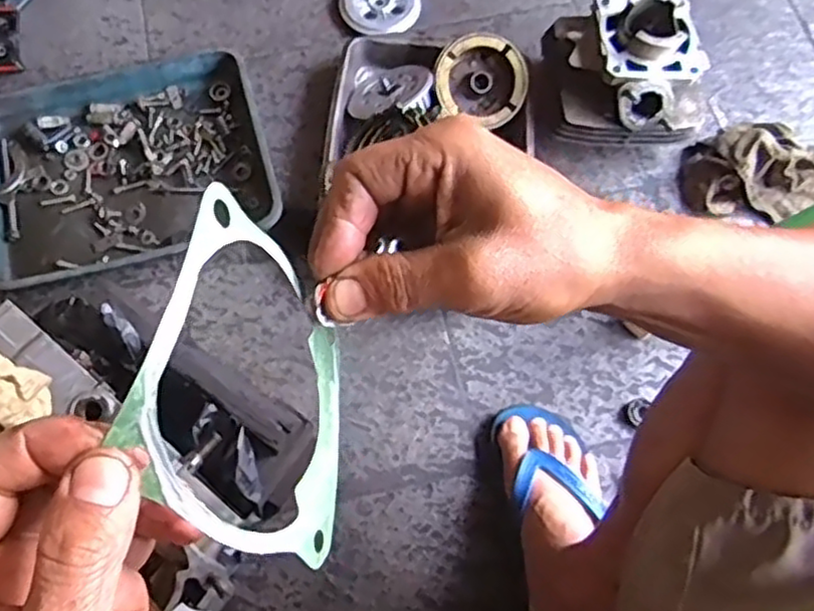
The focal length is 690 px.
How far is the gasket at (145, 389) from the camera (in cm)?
24.8
